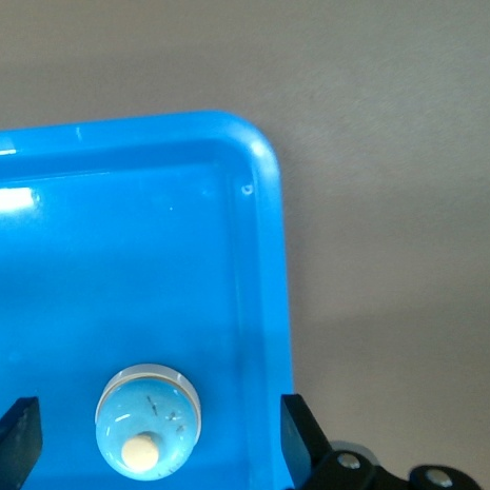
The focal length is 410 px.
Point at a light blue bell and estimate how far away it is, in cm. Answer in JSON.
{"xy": [148, 420], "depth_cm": 21.9}
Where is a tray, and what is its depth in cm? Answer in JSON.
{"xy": [58, 274], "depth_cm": 24.5}
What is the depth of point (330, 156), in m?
0.236
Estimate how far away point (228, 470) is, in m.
0.260
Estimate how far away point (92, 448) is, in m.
0.262
